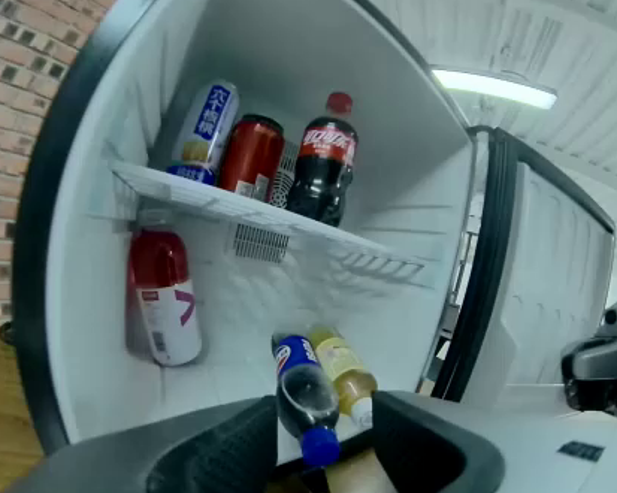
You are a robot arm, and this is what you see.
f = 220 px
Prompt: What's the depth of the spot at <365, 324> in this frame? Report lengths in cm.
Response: It's about 37.2 centimetres away.

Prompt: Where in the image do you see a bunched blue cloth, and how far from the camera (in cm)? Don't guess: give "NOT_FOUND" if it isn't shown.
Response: NOT_FOUND

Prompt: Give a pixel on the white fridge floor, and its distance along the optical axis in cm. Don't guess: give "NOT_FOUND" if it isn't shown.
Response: <218, 380>, 25.1 centimetres

